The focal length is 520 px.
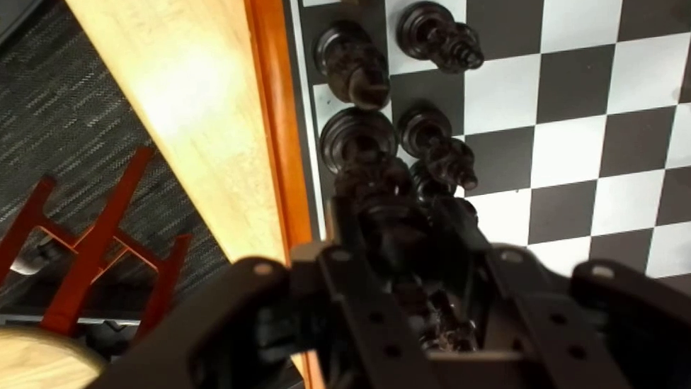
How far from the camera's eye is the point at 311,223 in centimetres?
30.7

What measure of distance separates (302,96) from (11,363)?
70.2 cm

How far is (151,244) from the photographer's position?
1.424 metres

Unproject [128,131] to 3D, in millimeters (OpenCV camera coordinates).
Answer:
(-546, -158, 1263)

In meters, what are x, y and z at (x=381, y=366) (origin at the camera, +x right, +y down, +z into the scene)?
(0.006, 0.028, 0.085)

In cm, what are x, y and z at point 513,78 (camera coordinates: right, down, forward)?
(8.9, -6.2, 28.3)

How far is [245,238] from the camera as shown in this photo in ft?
1.070

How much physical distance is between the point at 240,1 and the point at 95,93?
3.632ft

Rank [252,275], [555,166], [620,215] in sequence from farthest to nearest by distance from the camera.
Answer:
[620,215] → [555,166] → [252,275]

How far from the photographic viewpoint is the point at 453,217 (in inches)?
6.22

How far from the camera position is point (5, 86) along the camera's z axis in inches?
46.09

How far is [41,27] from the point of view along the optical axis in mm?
1121

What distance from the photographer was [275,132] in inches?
11.30

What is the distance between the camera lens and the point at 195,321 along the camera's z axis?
9.9 cm

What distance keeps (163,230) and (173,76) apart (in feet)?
4.011

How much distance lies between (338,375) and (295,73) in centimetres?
18.9

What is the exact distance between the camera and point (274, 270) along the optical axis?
0.118m

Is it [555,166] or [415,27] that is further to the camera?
[555,166]

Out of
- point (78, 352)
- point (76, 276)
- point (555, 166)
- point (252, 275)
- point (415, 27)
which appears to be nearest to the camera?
point (252, 275)

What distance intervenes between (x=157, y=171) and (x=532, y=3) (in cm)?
121.6

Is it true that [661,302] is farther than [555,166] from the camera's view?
No

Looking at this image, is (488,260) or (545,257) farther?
(545,257)

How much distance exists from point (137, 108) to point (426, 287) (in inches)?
7.91
